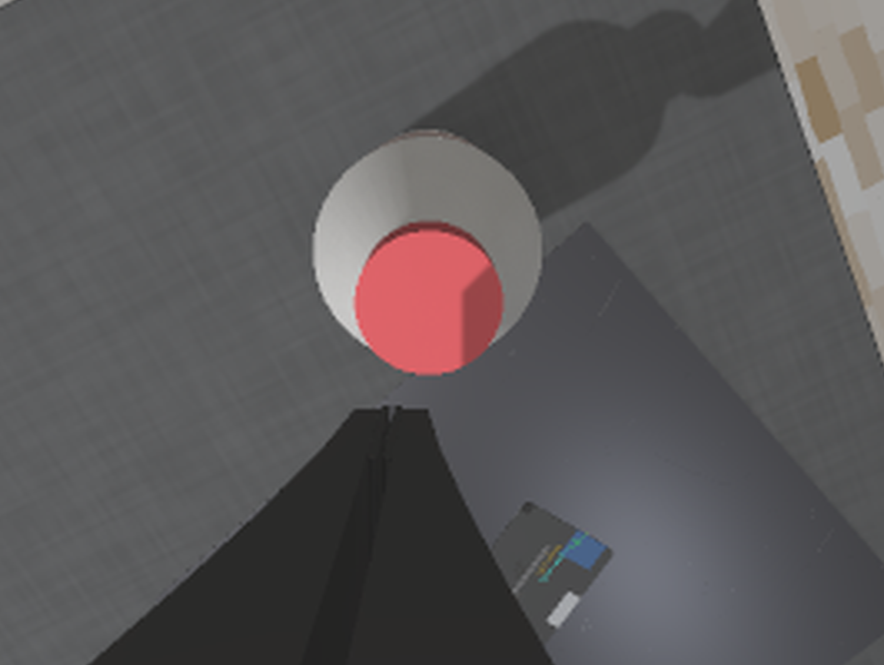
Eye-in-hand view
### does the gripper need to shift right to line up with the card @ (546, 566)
Yep

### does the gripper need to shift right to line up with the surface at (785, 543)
Yep

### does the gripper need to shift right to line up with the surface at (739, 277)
Yep

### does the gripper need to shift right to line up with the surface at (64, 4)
Nope

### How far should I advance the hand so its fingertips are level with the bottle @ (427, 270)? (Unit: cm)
2.7 centimeters

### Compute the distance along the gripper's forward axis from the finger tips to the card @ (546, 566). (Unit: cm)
19.7 centimeters

